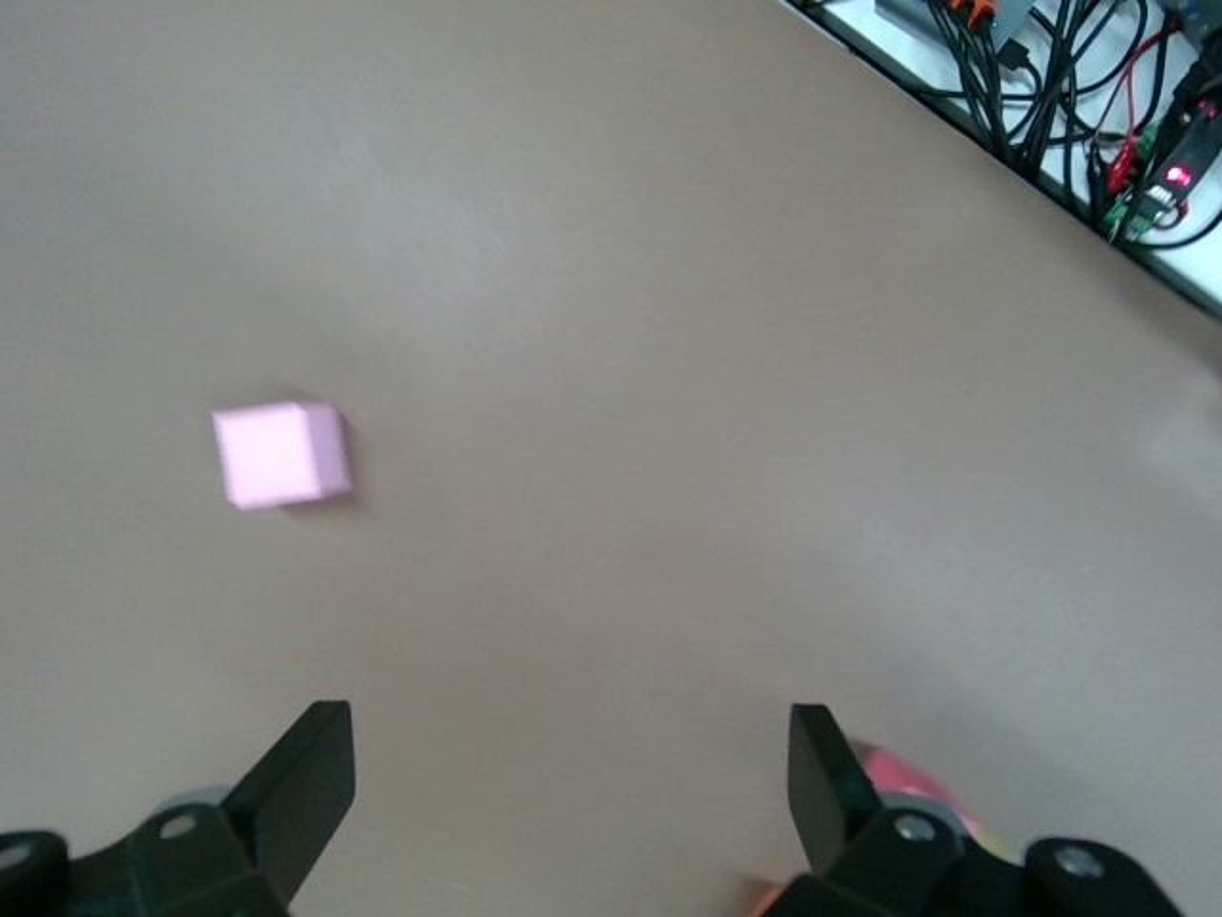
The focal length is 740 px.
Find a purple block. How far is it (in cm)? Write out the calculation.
Pixel: (281, 449)
Endpoints: (275, 405), (289, 504)
Size in pixels = √((289 - 275)² + (504 - 405)²) = 100 px
Real size ≈ 6.8 cm
Distance = focal length × real size / size in pixels = 740 × 6.8 / 100 = 50.3 cm
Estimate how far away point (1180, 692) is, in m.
0.57
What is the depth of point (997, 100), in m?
0.53
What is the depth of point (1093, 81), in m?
0.53
